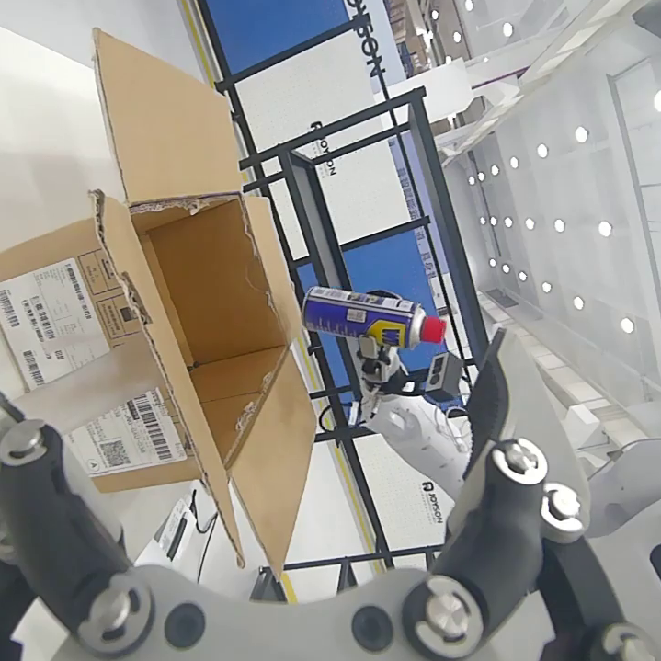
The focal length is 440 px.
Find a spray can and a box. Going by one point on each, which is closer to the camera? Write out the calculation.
Spray can: at (399, 323), depth: about 55.5 cm
Box: at (178, 268), depth: about 65.7 cm
Comparison: 55.5 < 65.7
Closer: spray can
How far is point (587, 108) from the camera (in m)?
4.50
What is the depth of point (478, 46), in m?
5.07
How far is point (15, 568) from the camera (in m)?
0.08
